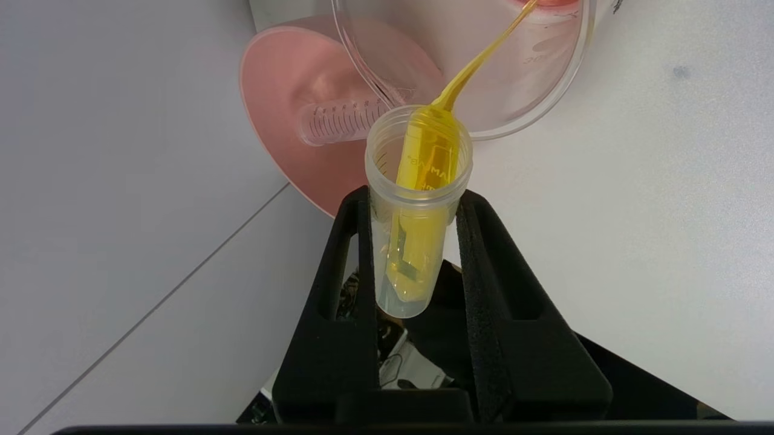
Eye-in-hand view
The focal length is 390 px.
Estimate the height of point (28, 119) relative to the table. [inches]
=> 6.8 in
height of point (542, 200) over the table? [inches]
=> 0.0 in
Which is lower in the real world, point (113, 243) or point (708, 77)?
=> Point (708, 77)
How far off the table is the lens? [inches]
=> 8.1 in
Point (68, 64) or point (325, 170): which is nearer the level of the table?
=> Point (325, 170)
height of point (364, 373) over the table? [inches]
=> 7.6 in
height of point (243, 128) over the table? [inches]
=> 1.7 in
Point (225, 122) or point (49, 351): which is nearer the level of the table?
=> Point (225, 122)
